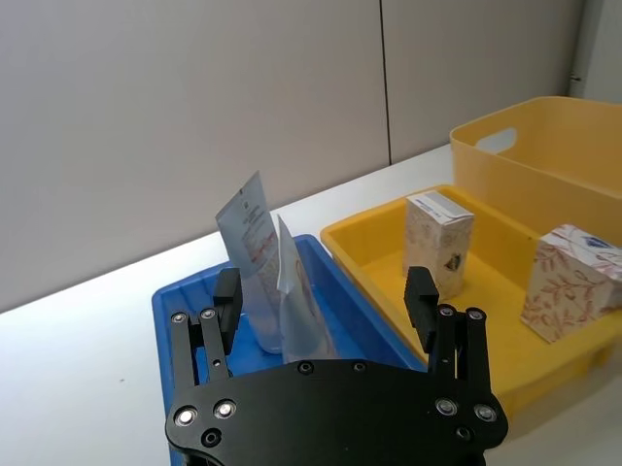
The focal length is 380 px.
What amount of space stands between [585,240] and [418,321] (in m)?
0.22

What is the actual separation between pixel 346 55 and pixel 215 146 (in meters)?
0.23

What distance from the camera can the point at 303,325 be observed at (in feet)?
0.71

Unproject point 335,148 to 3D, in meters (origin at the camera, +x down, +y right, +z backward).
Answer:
(-0.140, 0.041, -0.624)

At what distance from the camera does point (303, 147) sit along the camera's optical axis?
592 millimetres

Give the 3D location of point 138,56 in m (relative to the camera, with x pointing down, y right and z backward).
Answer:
(-0.197, -0.192, -0.422)

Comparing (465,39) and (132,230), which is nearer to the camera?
(132,230)

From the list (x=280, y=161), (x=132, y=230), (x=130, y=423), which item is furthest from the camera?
(x=280, y=161)

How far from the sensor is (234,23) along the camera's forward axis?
455mm

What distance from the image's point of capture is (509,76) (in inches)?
29.16

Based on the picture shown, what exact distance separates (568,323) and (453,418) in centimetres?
27.3

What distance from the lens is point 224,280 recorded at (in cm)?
16.9

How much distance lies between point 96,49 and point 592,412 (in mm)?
567

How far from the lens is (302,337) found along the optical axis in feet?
0.73

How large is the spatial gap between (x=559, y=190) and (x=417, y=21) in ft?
1.20

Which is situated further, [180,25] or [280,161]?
[280,161]

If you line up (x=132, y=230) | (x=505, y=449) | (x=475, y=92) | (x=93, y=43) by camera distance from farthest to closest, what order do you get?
(x=475, y=92) → (x=132, y=230) → (x=93, y=43) → (x=505, y=449)

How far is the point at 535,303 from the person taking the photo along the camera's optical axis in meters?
0.34

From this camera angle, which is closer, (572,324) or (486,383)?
(486,383)

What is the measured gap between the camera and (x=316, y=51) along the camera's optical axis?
0.53 meters

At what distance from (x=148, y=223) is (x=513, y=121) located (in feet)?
1.73

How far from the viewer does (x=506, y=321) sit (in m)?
0.37

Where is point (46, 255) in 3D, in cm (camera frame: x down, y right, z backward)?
(2.8, -33.4, -47.9)
